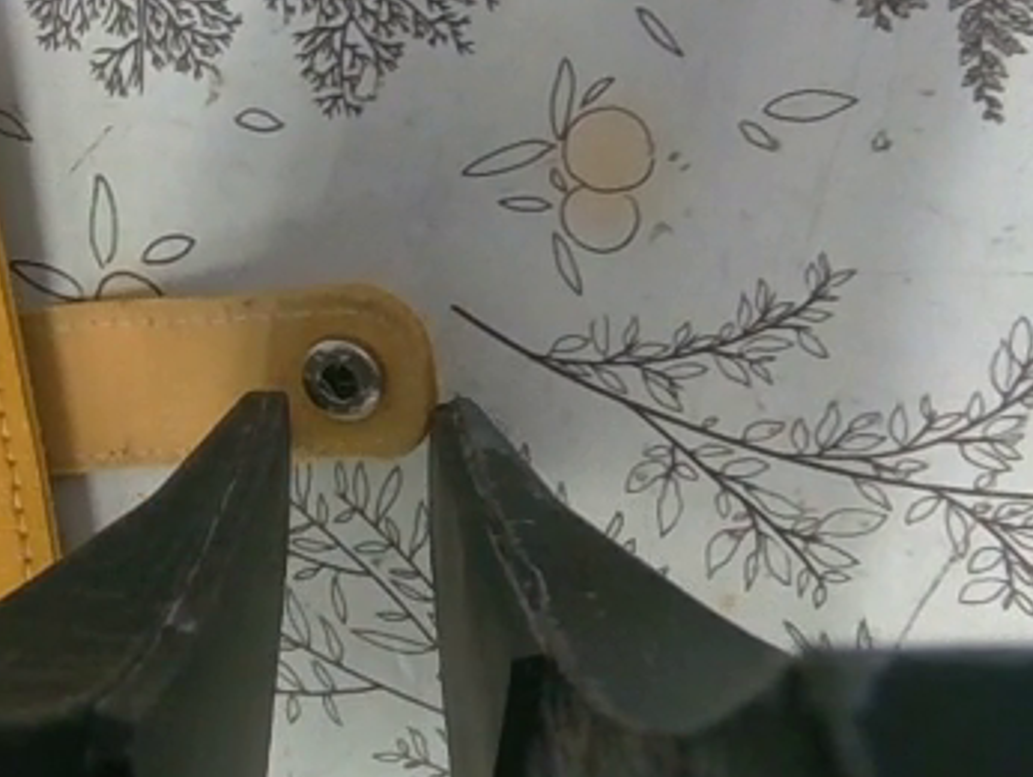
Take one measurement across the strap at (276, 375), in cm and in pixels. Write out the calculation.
Physical size: about 4.9 cm
Edge pixels: (33, 389), (430, 367)
Apparent size = sqrt((430 - 33)^2 + (389 - 367)^2) = 398 px
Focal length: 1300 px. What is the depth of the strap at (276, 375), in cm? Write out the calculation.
Depth = focal length * physical size / apparent size = 1300 * 4.9 / 398 = 16.0 cm
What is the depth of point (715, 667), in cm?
7.3
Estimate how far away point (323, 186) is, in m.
0.153
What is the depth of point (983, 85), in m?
0.136
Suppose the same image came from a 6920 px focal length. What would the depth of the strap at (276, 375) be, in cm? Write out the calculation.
Depth = focal length * physical size / apparent size = 6920 * 4.9 / 398 = 85.2 cm
